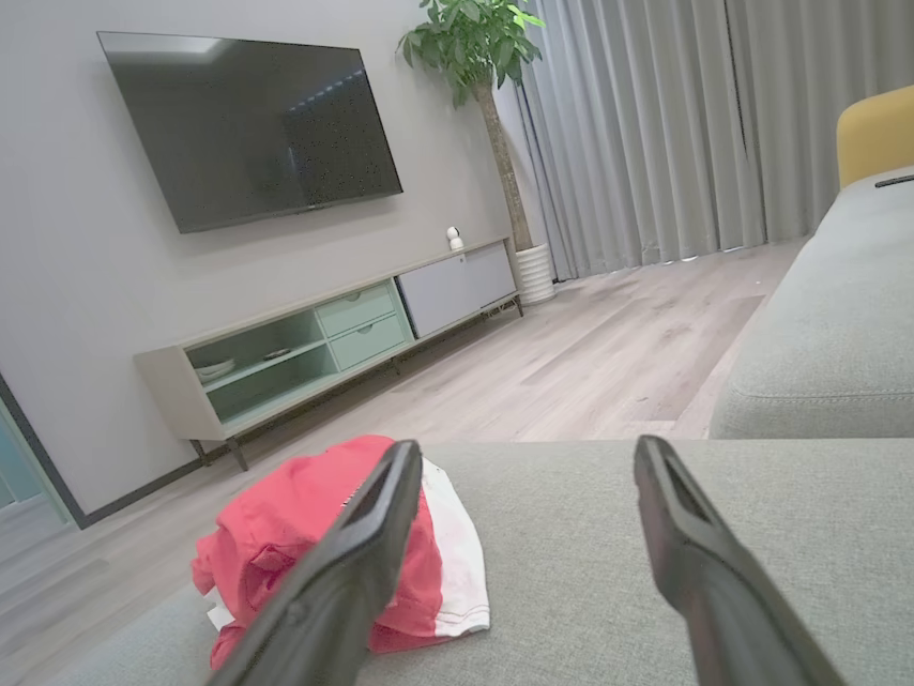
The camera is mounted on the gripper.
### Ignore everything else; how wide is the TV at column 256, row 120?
About 2.4 ft, judging by the image.

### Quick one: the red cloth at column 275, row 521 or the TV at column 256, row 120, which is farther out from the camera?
The more distant is the TV.

